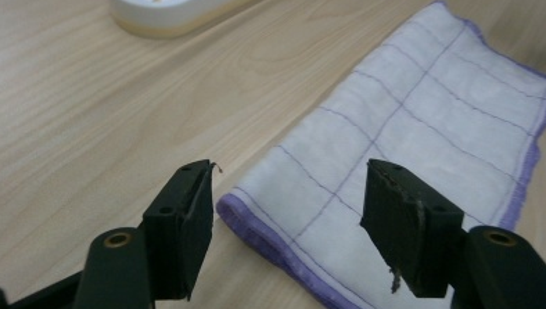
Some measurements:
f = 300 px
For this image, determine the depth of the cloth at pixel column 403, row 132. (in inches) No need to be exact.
approximately 8 inches
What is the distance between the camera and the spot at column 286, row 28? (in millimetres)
approximately 240 millimetres
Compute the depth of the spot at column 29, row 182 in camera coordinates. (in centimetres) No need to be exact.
approximately 14 centimetres
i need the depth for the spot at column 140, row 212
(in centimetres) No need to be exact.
approximately 15 centimetres
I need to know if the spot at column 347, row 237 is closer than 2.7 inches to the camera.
no
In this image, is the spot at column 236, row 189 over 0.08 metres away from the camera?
yes
